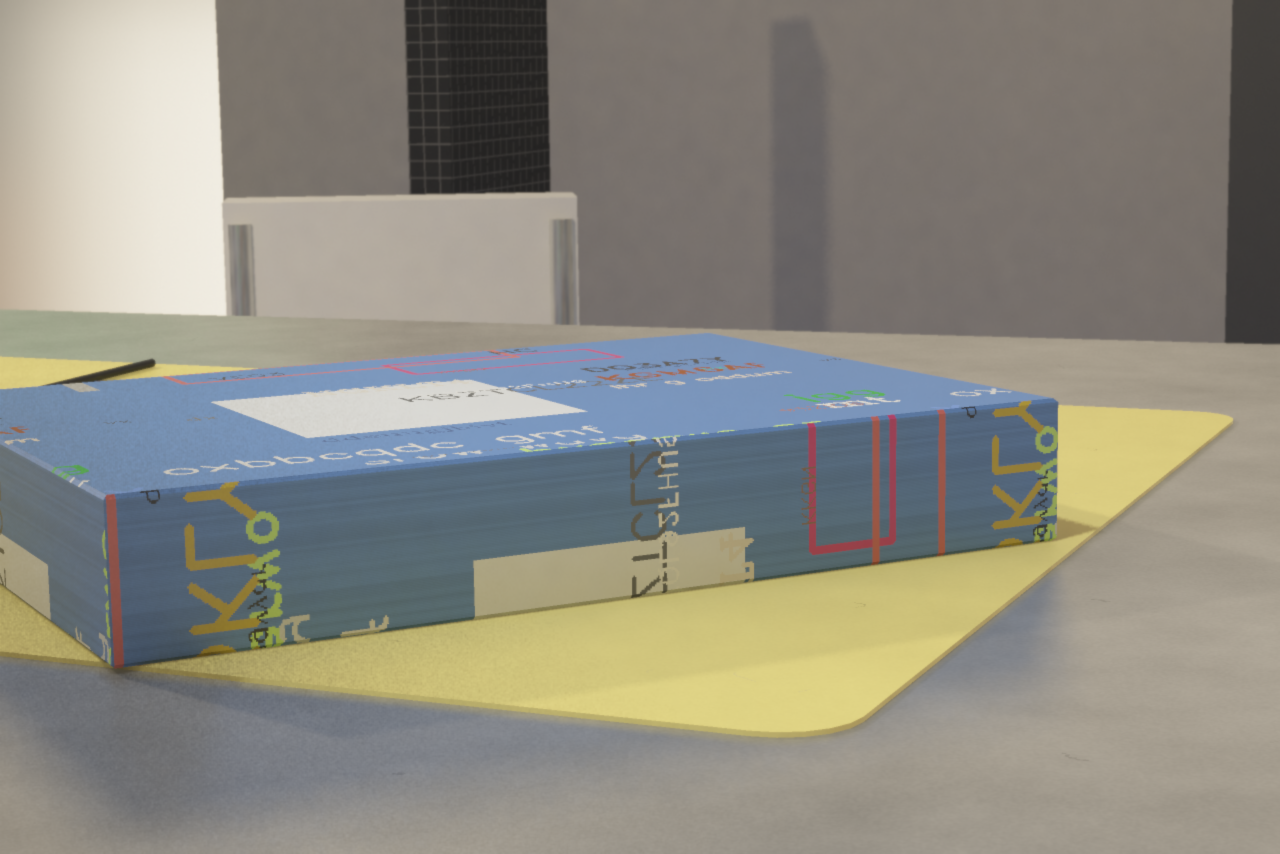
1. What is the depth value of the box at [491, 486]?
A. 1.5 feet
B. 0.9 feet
A
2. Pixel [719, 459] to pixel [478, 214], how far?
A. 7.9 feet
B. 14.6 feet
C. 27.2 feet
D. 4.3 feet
A
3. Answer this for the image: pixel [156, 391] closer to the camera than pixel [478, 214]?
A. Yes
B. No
A
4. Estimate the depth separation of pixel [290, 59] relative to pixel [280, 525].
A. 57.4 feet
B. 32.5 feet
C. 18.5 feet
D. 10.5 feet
C
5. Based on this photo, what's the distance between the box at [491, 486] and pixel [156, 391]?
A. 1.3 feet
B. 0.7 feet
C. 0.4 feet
C
